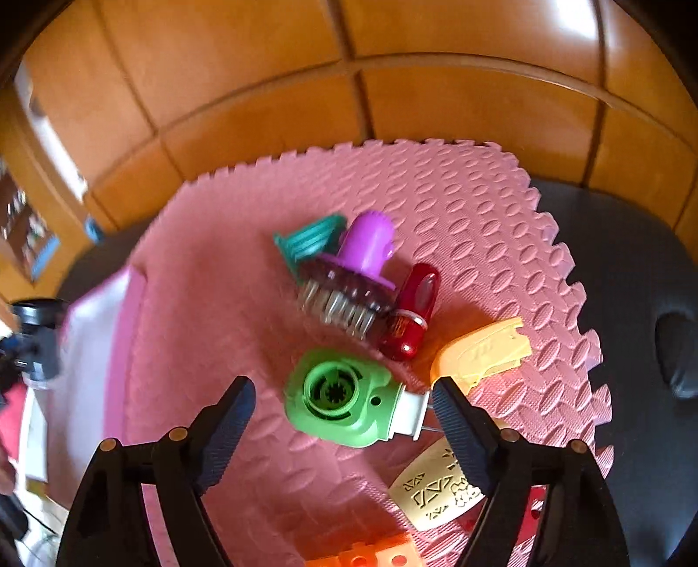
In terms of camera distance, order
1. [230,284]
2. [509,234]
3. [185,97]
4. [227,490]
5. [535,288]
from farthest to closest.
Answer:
[185,97], [230,284], [509,234], [535,288], [227,490]

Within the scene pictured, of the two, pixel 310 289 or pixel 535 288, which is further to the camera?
pixel 535 288

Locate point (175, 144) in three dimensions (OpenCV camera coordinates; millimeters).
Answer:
(-330, -277, 392)

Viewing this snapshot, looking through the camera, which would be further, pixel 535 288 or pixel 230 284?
pixel 230 284

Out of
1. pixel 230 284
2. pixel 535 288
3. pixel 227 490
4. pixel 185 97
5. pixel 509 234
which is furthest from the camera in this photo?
pixel 185 97

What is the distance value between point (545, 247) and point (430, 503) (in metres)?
0.228

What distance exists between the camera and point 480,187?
266mm

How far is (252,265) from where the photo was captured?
255 mm

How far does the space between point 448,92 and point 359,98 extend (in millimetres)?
127

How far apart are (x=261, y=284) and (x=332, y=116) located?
0.926 feet

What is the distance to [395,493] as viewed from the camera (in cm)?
10.4

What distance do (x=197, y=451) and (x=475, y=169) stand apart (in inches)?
14.25

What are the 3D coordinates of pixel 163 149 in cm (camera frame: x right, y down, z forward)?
(-36.8, -27.9, 39.8)

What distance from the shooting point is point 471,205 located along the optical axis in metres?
0.249

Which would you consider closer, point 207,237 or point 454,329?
point 454,329

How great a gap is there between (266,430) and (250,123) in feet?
1.414

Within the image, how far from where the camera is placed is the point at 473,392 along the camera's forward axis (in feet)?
0.483

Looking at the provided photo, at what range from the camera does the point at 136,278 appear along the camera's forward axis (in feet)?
0.851

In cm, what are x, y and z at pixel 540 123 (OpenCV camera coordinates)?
(28.7, -24.8, 27.6)

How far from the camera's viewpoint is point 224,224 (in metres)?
0.314

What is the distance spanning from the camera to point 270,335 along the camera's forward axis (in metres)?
0.202

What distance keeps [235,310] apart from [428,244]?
18.0 cm

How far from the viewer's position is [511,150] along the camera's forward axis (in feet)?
1.081
